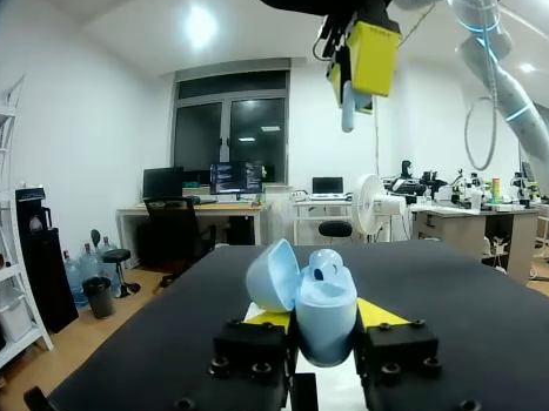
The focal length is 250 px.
Prompt: What's the as-the-crow-flies distance from point [221, 114] to point [460, 366]? I need it in m.
Response: 3.2

Prompt: Say the depth of point [266, 186]. I need it in m.
Response: 2.8

Prompt: Quick one: depth of point [156, 214]? I need it in m.
Response: 1.8

Prompt: Point [161, 125] — depth? I need it in m.
Response: 2.9

Prompt: How far does point [221, 114] lie from the point of view of this shot? I need it in m.
Response: 2.9

